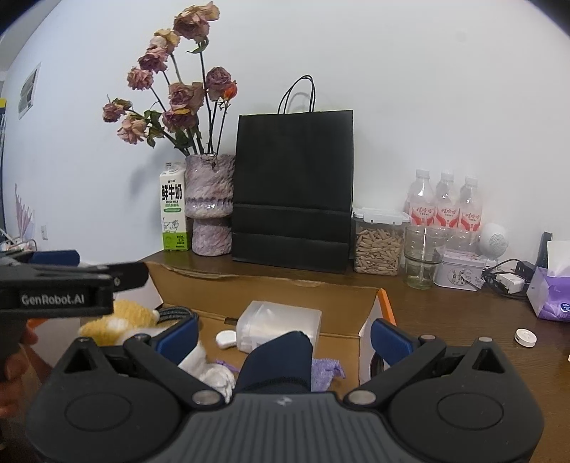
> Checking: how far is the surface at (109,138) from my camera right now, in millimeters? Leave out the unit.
755
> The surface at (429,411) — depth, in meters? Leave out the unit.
0.05
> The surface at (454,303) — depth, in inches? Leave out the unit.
16
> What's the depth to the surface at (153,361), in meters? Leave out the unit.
0.07
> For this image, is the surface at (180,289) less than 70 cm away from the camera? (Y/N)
Y
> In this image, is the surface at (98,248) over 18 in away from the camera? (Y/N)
Y
